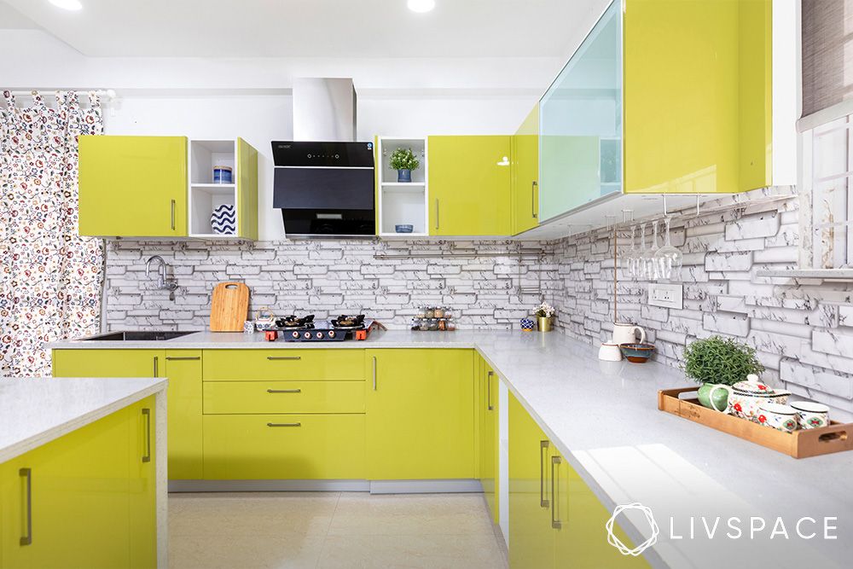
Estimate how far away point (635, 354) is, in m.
2.055
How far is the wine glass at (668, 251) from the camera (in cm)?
161.4
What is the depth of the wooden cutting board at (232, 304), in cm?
344.1
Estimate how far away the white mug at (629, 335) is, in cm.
219.5
